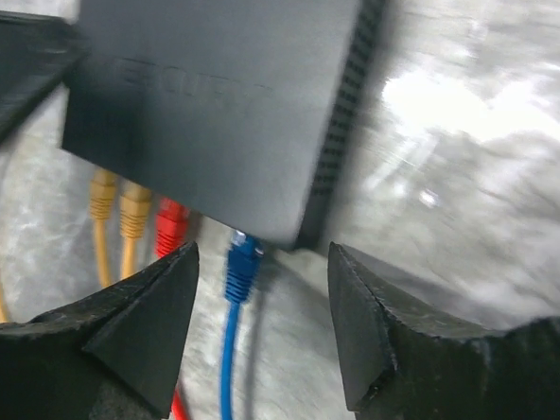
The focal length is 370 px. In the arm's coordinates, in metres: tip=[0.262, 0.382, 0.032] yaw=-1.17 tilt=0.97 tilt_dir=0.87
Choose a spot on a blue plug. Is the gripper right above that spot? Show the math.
Blue plug: at (242, 266)
Where the gripper would land: (285, 247)
Error right in the image ~ -0.011 m
Error up in the image ~ -0.007 m
Image right, in the arm's axes = (cos(yaw), sin(yaw)) = (cos(-1.17), sin(-1.17)) = (0.390, -0.921)
Image up, in the arm's axes = (-sin(yaw), cos(yaw)) = (0.921, 0.390)
Move = error right * image right + error up * image up = -0.011 * (0.390, -0.921) + (-0.007) * (0.921, 0.390) = (-0.011, 0.007) m
Goal = tip + move = (0.262, 0.382) + (-0.011, 0.007) = (0.251, 0.389) m
Distance to move = sqrt((-0.011)**2 + 0.007**2) = 0.013 m
Lined up (within 0.02 m)? 0.013 < 0.02, so yes
